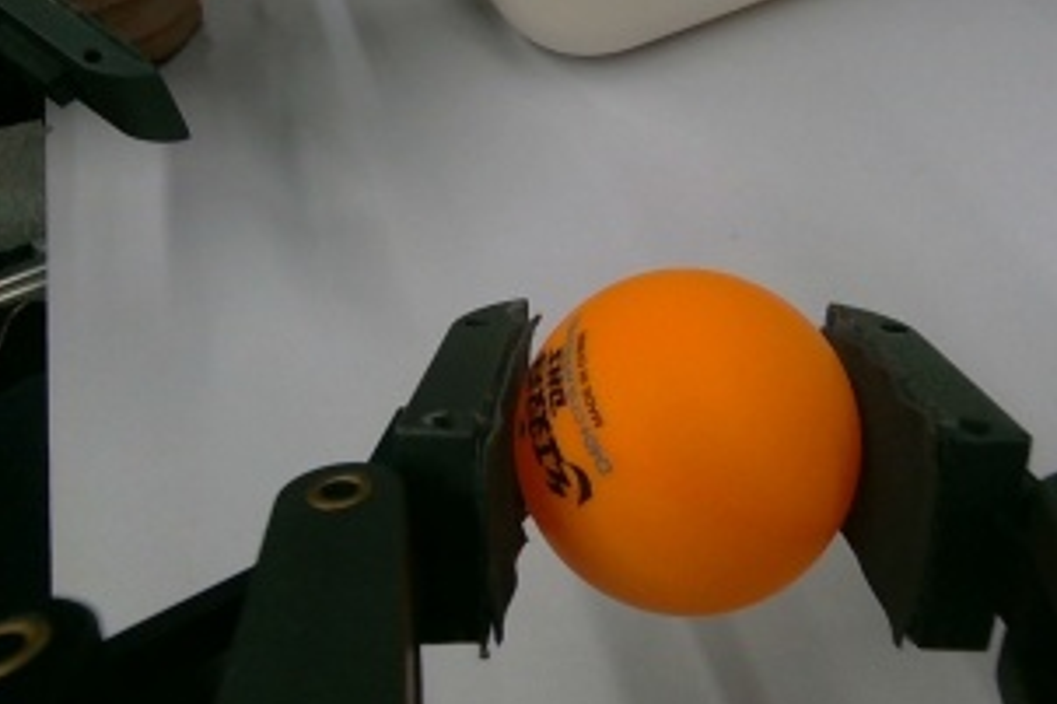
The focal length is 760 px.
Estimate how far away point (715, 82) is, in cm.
22.2
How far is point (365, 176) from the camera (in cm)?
22.0
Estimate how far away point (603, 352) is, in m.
0.07
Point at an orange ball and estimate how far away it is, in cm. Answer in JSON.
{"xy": [687, 422], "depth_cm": 6.2}
